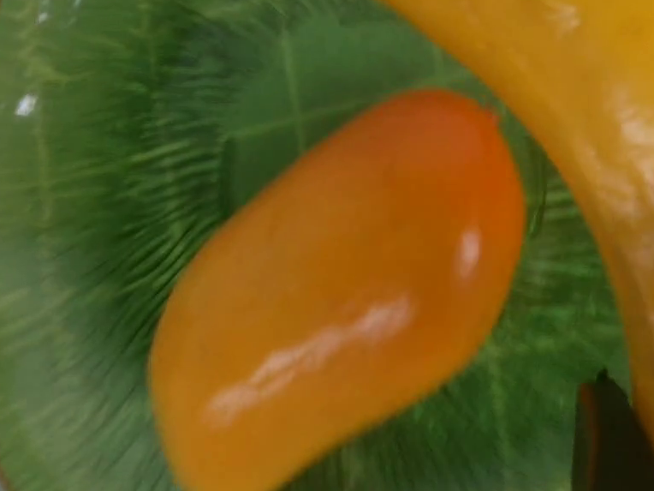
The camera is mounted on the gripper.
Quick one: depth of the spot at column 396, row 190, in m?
The depth is 0.178m.
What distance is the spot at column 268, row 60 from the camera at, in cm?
Around 25.3cm.
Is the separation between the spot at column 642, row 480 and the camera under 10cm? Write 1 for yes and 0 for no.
1
